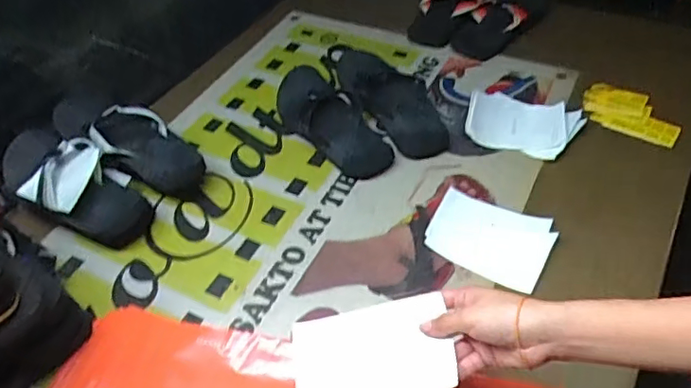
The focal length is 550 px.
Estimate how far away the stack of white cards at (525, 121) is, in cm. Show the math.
Edges: (469, 101), (584, 125)
True size ≈ 19.2 cm
Apparent size = sqrt((584 - 469)^2 + (125 - 101)^2) = 117 px
Depth = focal length * true size / apparent size = 550 * 19.2 / 117 = 90.3 cm
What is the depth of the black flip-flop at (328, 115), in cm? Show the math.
Edges: (282, 80), (384, 171)
True size ≈ 22.8 cm
Apparent size = sqrt((384 - 282)^2 + (171 - 80)^2) = 137 px
Depth = focal length * true size / apparent size = 550 * 22.8 / 137 = 91.5 cm
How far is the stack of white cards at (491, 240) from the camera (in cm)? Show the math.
Edges: (434, 212), (547, 260)
True size ≈ 16.8 cm
Apparent size = sqrt((547 - 434)^2 + (260 - 212)^2) = 123 px
Depth = focal length * true size / apparent size = 550 * 16.8 / 123 = 75.1 cm
